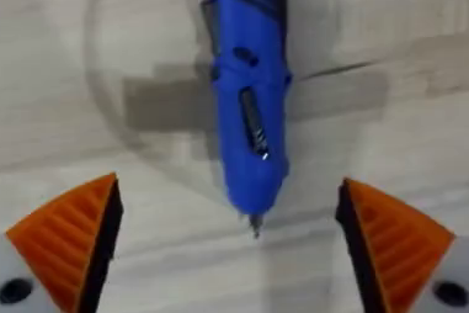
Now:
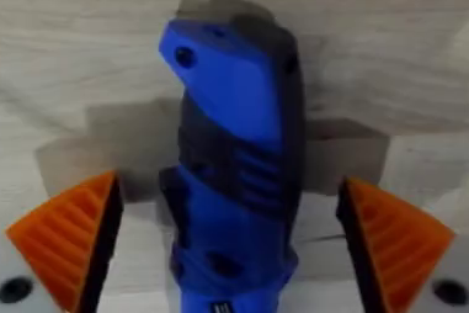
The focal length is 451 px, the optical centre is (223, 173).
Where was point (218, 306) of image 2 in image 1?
[244, 93]
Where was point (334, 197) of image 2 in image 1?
[312, 37]
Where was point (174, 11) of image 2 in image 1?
out of view
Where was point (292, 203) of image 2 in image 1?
[283, 11]
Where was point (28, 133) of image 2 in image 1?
[117, 1]
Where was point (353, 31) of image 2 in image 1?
out of view
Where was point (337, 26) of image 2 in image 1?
out of view
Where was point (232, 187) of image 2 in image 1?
out of view
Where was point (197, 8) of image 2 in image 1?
out of view
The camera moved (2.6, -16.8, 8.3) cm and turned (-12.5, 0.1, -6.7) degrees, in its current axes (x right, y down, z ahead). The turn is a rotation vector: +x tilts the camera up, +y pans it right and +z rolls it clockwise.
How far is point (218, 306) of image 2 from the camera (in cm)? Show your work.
Same point in image 1: (244, 93)
Lens distortion: small
Corrected for the turn = (244, 93) rotated by (12.5, -0.1, 6.7) degrees = (260, -11)
Parallax in y = -11 - 306 = -317 px
Pixels from centre = -11 - 173 = -184 px
Depth = (focal length * move down - pixels from centre * move ahead) / parallax = (451 * (-16.8) - (-184) * 8.3) / (-317) = (-7576.8 - (-1527.2)) / (-317) = -6049.6 / (-317) = 19.1 cm
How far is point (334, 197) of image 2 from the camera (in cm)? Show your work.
Same point in image 1: (312, 37)
Lens distortion: small
Corrected for the turn = (312, 37) rotated by (12.5, -0.1, 6.7) degrees = (342, -67)
Parallax in y = -67 - 197 = -264 px
Pixels from centre = -67 - 173 = -240 px
Depth = (focal length * move down - pixels from centre * move ahead) / parallax = (451 * (-16.8) - (-240) * 8.3) / (-264) = (-7576.8 - (-1992)) / (-264) = -5584.8 / (-264) = 21.2 cm
